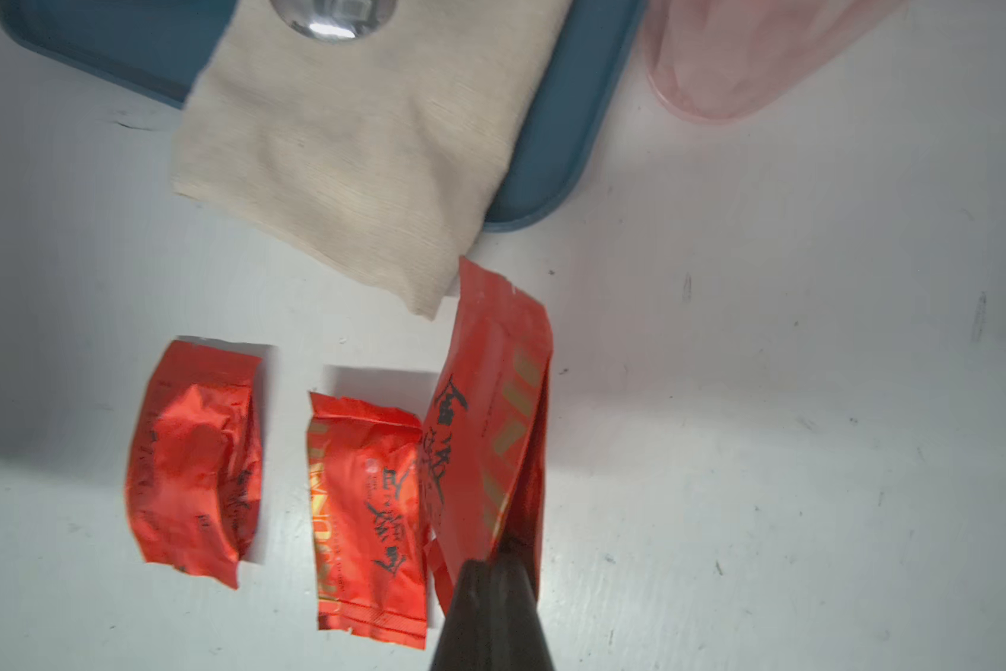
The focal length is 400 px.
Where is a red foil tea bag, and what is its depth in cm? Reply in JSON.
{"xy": [193, 487], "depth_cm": 18.0}
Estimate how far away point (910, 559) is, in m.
0.149
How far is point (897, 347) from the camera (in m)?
0.149
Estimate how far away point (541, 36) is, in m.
0.158
